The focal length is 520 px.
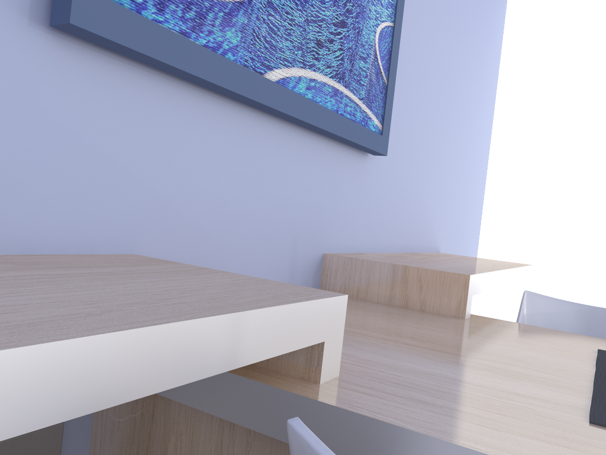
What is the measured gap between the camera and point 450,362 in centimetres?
94

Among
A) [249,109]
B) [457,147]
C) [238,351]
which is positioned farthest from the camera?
[457,147]

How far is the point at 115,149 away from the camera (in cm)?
95

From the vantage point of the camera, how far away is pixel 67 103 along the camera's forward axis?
86cm

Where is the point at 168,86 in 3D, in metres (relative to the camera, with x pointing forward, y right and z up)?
(1.05, -0.27, 0.28)

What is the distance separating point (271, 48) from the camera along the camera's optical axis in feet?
3.96

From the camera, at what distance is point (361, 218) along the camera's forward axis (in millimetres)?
1889

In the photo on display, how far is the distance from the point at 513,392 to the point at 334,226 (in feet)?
3.21

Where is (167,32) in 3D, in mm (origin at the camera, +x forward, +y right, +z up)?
(934, -241, 346)

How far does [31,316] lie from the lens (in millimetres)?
437

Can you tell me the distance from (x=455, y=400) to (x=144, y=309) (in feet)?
1.49

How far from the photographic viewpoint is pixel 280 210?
143cm

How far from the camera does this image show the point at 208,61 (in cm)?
103

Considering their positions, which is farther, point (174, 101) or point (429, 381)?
point (174, 101)

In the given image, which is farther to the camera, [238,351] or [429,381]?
[429,381]

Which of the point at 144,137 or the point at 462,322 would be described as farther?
the point at 462,322

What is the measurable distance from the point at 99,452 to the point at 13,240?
425 mm

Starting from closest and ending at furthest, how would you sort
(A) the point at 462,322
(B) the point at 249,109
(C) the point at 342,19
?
(B) the point at 249,109, (A) the point at 462,322, (C) the point at 342,19

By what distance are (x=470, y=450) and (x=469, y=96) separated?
8.83 ft

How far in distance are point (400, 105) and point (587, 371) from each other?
4.43 feet

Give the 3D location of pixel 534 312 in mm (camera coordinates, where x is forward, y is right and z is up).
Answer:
(1678, 741, -271)

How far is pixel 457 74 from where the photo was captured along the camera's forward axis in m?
2.72

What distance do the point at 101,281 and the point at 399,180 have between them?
1.67 metres
